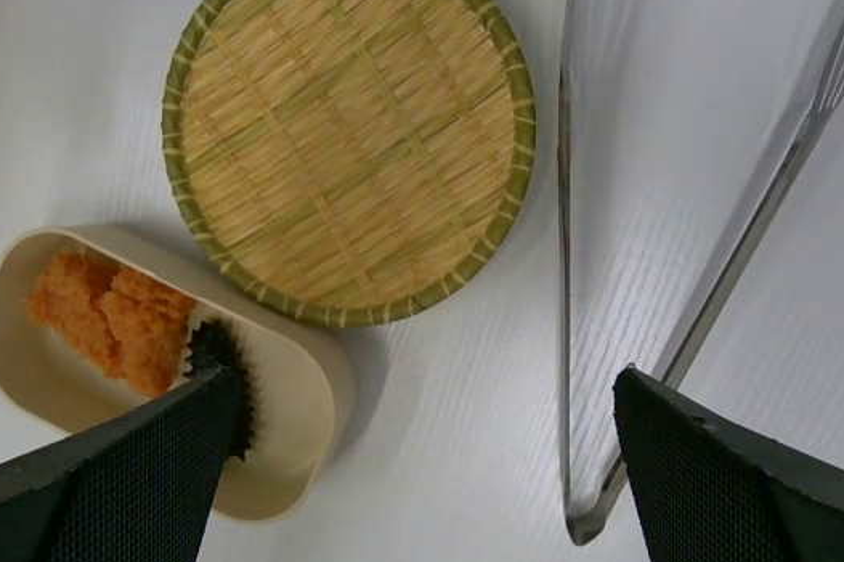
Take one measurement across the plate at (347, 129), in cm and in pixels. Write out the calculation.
Physical size ≈ 17.8 cm
Edge pixels: (161, 126), (536, 126)
Size in pixels = 536 − 161 = 375 px
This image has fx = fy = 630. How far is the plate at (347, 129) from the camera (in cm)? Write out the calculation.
Depth = focal length × physical size / size in pixels = 630 × 17.8 / 375 = 29.9 cm
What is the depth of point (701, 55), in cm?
27.5
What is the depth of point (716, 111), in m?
0.278
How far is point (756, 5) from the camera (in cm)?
26.8
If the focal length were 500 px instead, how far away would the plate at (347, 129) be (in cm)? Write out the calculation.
Depth = focal length × physical size / size in pixels = 500 × 17.8 / 375 = 23.7 cm
